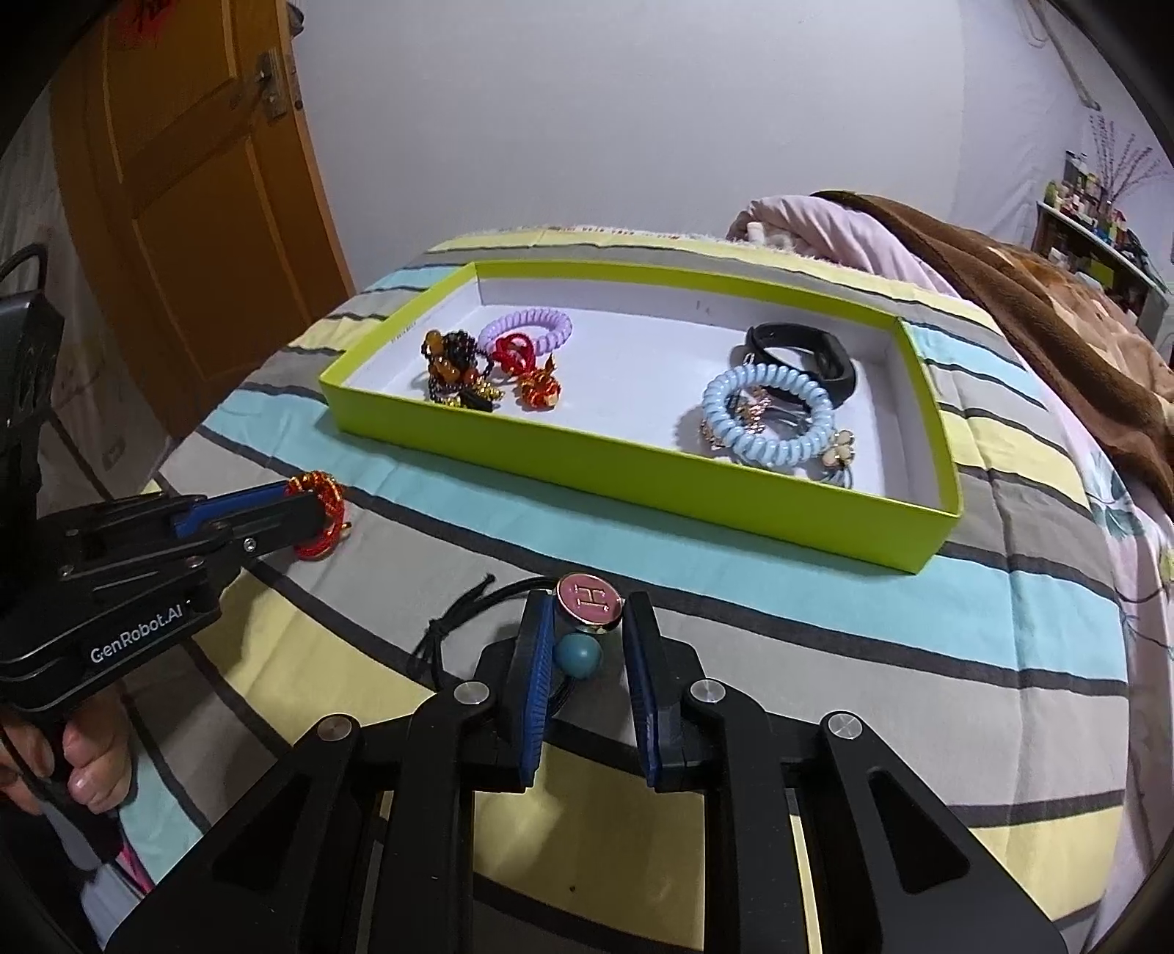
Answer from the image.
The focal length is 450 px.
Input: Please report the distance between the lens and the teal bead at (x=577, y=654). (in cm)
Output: 11.2 cm
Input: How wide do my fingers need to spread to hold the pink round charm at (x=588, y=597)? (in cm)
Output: 2.0 cm
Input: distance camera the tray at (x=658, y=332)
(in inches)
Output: 9.6 in
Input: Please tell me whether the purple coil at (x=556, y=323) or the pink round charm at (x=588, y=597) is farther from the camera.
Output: The purple coil
